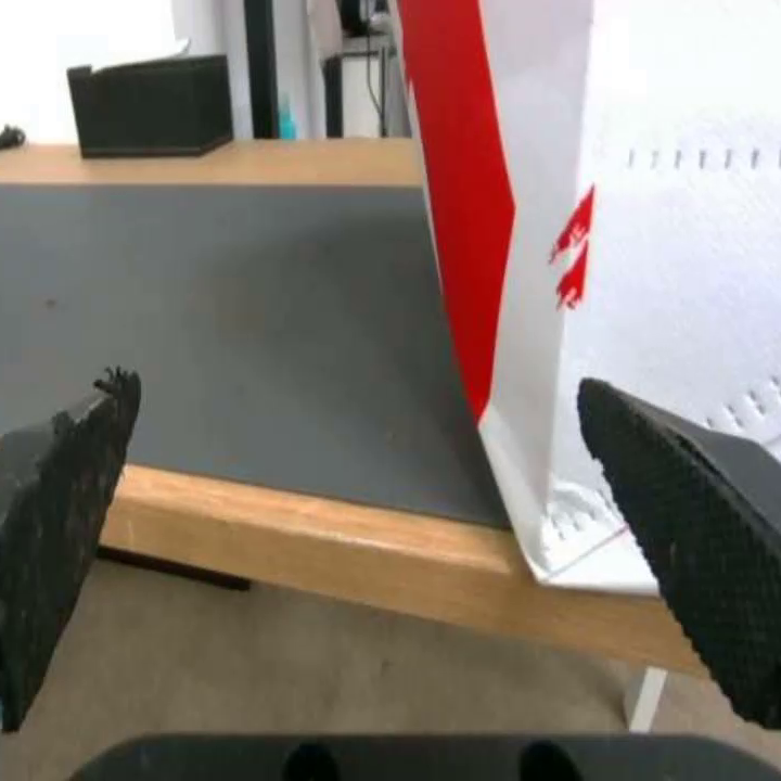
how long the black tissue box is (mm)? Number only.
229
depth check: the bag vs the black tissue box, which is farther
black tissue box
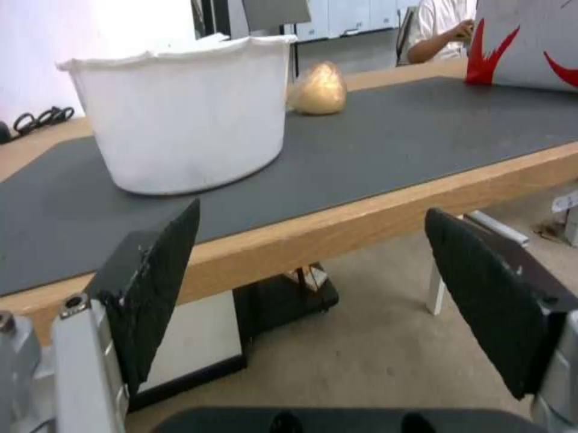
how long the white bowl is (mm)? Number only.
187
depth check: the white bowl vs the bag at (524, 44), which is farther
bag
